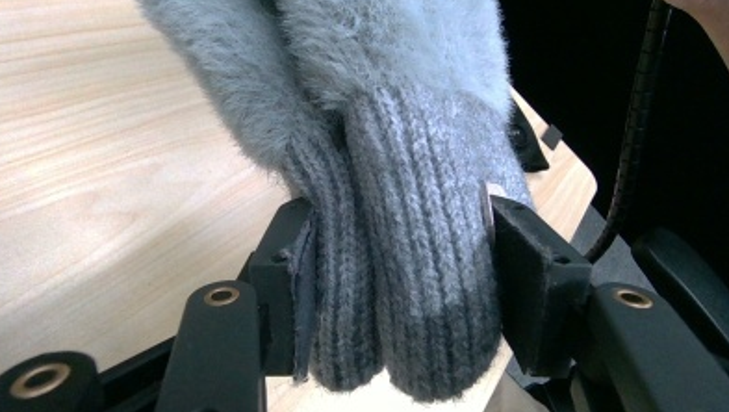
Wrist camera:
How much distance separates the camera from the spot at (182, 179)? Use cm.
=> 25.2 centimeters.
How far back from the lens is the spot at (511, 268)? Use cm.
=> 8.2 centimeters.
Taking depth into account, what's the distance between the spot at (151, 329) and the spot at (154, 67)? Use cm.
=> 18.1 centimeters.
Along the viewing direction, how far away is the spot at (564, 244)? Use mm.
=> 74 millimeters.
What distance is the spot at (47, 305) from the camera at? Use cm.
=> 19.2 centimeters.
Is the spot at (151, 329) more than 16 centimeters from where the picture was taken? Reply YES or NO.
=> YES.
